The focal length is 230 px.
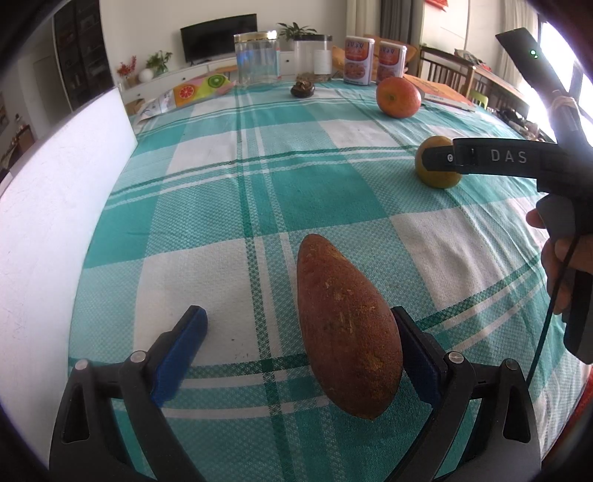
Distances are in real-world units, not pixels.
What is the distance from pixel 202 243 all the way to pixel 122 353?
0.298 ft

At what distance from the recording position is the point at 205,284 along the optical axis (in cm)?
12.5

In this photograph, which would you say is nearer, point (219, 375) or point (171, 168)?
point (219, 375)

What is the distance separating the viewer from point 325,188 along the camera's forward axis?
17.3 centimetres

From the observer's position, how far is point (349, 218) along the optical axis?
15.4cm

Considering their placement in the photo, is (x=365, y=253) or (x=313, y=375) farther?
(x=365, y=253)

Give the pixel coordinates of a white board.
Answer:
(48,215)

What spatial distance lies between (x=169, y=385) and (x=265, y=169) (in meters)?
0.175

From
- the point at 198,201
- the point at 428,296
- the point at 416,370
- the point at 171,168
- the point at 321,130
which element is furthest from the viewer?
the point at 321,130

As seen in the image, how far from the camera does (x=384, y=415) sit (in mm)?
80

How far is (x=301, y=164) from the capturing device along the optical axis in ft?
0.640

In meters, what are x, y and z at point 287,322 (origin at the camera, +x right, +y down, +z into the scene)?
(-0.003, 0.039, 0.113)

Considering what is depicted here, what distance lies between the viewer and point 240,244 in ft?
0.466

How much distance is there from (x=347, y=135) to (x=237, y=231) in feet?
0.563

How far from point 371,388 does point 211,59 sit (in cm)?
299.9

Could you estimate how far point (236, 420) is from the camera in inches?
3.19

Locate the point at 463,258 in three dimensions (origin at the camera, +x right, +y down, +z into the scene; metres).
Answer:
(0.121, 0.009, 0.130)

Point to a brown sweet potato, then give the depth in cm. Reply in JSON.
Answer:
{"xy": [347, 326], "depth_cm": 7.6}

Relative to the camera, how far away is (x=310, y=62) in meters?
0.371
